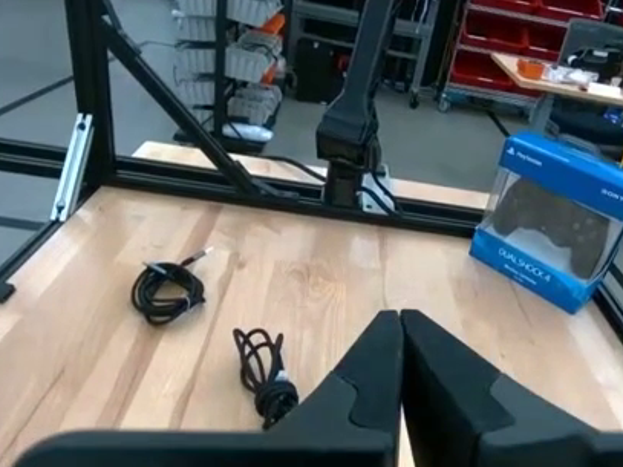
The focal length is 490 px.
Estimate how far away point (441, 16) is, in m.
4.079
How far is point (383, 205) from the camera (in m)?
0.765
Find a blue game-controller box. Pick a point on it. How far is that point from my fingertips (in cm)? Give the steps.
Where the fingertips would meet: at (392, 327), depth ≈ 10.9 cm
Blue game-controller box: at (565, 201), depth ≈ 61.1 cm
Ahead = object depth - fingertip depth = 61.1 - 10.9 = 50.2 cm
Right of the fingertips ≈ 26.5 cm
Down from the fingertips ≈ -7.1 cm
Straight-line distance = sqrt(ahead^2 + right^2 + down^2) = sqrt(50.2^2 + 26.5^2 + (-7.1)^2) = 57.2 cm
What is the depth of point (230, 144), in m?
2.702
